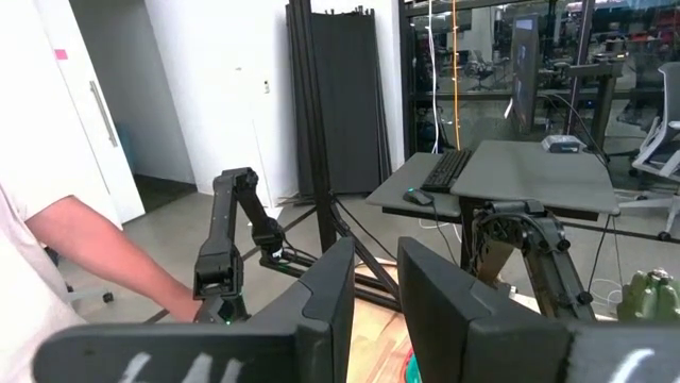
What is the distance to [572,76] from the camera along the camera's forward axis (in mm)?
1118

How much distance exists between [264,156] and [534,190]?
270.4cm

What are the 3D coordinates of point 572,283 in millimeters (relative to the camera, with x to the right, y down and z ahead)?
(261, 107, 396)

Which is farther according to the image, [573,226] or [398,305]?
[573,226]

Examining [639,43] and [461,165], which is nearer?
[461,165]

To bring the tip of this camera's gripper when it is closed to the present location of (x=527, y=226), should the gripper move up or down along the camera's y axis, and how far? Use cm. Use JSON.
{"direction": "down", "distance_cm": 2.7}

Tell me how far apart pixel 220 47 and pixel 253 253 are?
6.058 feet

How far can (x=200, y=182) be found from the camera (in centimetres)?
407.2

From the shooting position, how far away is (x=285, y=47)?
3300mm

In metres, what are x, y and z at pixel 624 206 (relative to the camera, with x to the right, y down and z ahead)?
(2.295, 0.128, 2.823)

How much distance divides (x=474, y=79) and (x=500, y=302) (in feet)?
12.887

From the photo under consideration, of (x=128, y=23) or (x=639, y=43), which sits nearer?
(x=639, y=43)

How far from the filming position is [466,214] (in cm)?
116.2

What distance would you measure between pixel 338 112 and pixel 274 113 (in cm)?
62.2

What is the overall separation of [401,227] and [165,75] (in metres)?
2.937

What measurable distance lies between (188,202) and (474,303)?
432.2cm

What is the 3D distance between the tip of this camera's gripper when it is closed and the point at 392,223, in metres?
2.919

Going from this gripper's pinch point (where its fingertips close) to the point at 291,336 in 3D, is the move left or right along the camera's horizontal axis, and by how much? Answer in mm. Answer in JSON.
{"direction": "left", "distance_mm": 16}

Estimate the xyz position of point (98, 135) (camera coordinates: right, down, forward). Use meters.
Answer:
(-2.346, -0.526, 3.230)

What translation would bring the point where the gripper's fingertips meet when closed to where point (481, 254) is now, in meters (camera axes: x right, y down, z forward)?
(0.220, 0.089, 0.477)

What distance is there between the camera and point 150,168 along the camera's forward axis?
446.6 cm

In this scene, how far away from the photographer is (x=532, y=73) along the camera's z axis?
978mm

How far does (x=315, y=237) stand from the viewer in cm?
301.4

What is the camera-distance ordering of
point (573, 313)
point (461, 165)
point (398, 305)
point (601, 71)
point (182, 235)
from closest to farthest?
point (573, 313), point (398, 305), point (601, 71), point (461, 165), point (182, 235)

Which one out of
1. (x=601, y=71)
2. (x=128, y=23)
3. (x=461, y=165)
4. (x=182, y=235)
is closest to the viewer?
(x=601, y=71)

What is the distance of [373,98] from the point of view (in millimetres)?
3513

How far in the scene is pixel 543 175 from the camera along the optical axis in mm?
1192
